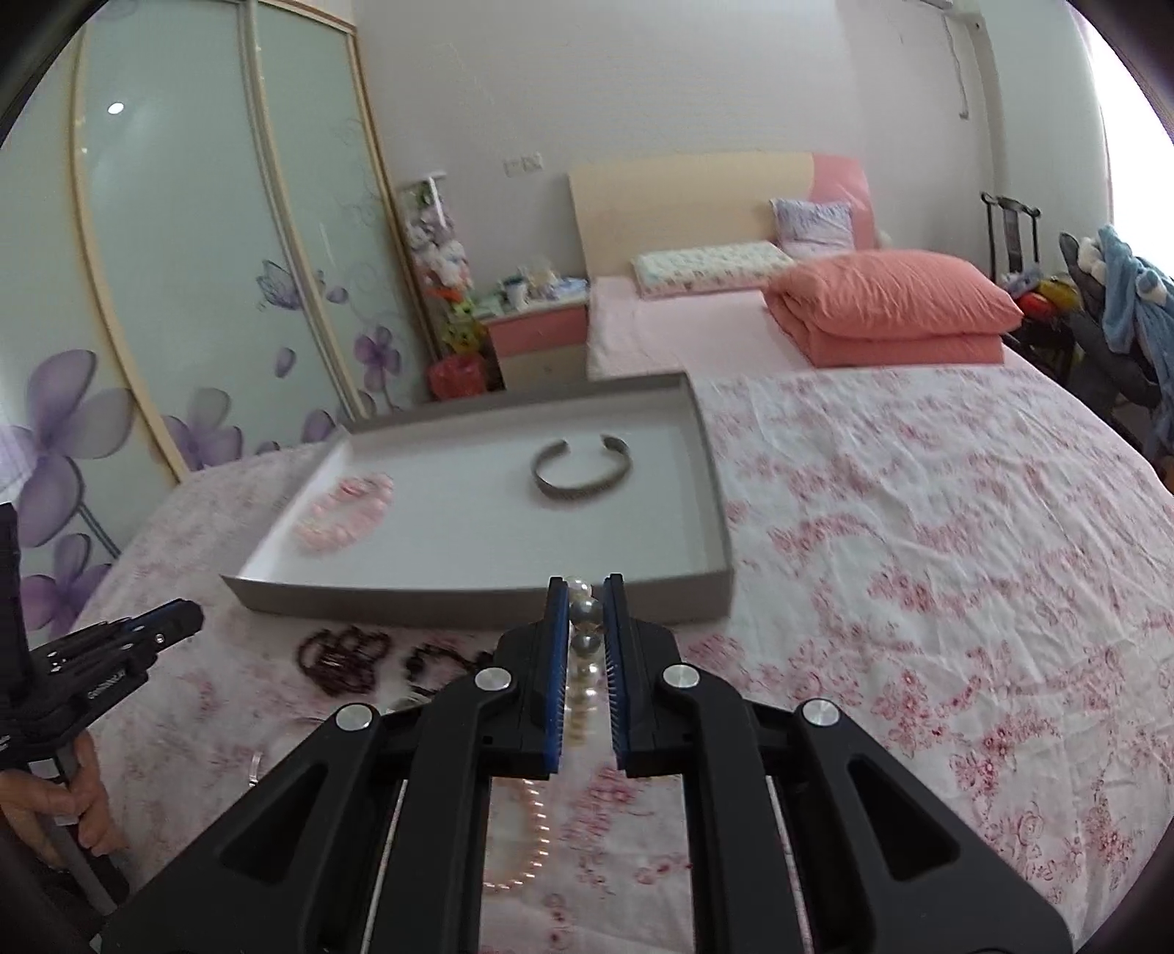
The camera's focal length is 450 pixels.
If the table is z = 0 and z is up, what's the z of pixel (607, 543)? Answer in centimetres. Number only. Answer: 0.0
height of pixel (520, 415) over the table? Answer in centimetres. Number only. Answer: 1.5
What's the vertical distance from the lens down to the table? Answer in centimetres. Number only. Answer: 17.7
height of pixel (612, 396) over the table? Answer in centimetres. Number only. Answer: 2.0
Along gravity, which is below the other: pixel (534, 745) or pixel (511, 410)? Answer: pixel (511, 410)
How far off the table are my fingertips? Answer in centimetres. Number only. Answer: 7.4
